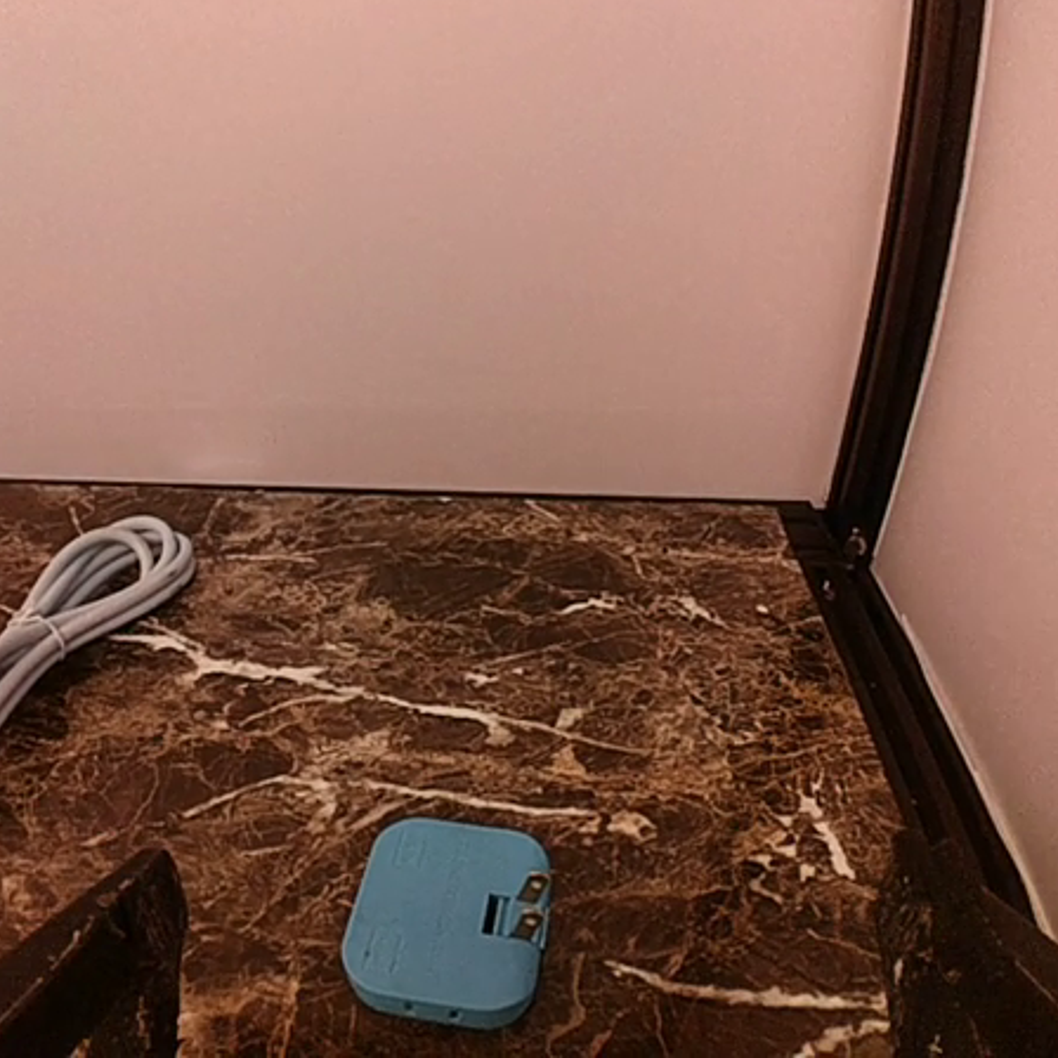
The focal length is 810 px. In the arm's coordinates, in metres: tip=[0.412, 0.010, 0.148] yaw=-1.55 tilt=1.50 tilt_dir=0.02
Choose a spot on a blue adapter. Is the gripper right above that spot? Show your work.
Blue adapter: at (449, 922)
Where the gripper would land: below the picture
Error right in the picture ≈ -0.018 m
Error up in the picture ≈ 0.068 m
Picture right, in the arm's axes = (cos(yaw), sin(yaw)) = (cos(-1.55), sin(-1.55)) = (0.021, -1.000)
Picture up, in the arm's axes = (-sin(yaw), cos(yaw)) = (1.000, 0.021)
Move = error right · picture right + error up · picture up = -0.018 · (0.021, -1.000) + 0.068 · (1.000, 0.021) = (0.068, 0.019) m
New position = tip + move = (0.412, 0.010) + (0.068, 0.019) = (0.480, 0.029) m
Length of the move = √(0.068² + 0.019²) = 0.071 m
Lined up (within 0.02 m)? 0.071 ≥ 0.02, so no
